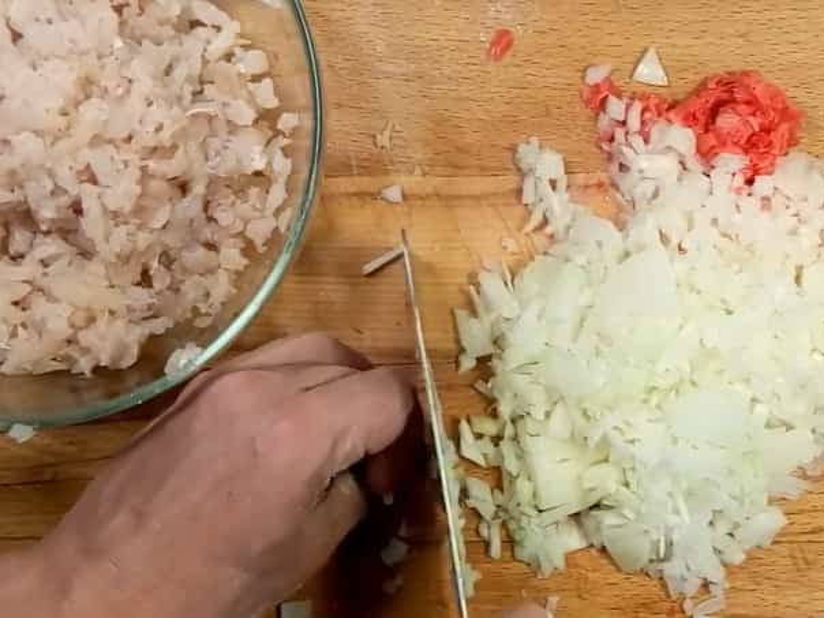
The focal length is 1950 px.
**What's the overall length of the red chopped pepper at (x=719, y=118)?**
Approx. 3.6 in

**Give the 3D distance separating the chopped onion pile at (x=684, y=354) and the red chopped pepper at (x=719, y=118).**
Approx. 4.1 in

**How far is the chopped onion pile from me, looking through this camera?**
Approx. 31.0 in

